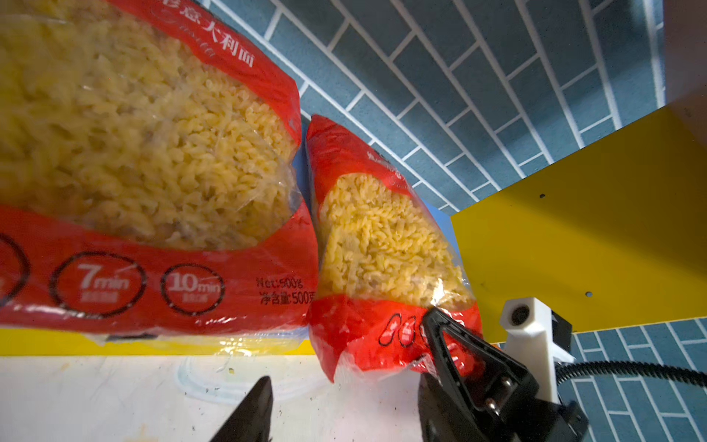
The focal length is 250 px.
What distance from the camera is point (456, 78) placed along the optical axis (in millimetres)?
315

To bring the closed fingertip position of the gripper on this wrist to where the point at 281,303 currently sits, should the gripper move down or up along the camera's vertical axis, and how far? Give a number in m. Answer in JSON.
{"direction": "up", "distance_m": 0.022}

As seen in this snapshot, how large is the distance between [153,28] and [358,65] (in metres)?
0.236

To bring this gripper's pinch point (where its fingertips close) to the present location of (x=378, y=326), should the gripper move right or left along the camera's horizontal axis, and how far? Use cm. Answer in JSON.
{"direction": "right", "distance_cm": 2.0}

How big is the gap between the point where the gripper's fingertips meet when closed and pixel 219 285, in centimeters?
6.4

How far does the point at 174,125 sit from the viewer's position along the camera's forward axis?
0.120 m

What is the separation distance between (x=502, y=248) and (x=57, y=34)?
0.445 m

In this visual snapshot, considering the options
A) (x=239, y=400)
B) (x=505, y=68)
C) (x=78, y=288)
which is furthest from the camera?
(x=505, y=68)

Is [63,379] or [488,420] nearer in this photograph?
[488,420]

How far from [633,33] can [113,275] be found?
0.488 meters

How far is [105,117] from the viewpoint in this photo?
4.01 inches

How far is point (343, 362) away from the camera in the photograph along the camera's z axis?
0.139 metres

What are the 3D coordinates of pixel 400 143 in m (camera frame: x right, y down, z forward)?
(0.091, -0.147, 0.397)

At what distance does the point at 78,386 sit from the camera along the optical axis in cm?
19.5

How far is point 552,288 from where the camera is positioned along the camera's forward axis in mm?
309

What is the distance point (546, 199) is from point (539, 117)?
0.370 feet

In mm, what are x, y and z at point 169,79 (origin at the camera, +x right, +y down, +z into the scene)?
(-88, -77, 126)

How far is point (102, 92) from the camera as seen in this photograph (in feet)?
0.341

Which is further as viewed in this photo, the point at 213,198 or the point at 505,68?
the point at 505,68

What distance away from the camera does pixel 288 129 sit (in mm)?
172

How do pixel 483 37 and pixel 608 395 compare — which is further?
pixel 608 395

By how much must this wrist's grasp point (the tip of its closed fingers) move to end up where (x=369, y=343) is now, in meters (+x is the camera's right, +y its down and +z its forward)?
(0.015, 0.002, 0.045)

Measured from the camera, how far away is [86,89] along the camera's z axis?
0.100m

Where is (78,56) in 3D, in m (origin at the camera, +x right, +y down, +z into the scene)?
(-0.109, -0.072, 0.102)

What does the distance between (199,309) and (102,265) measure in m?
0.033

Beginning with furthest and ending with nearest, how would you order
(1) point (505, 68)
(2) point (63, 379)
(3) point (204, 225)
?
(1) point (505, 68), (2) point (63, 379), (3) point (204, 225)

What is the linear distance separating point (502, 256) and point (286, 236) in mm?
344
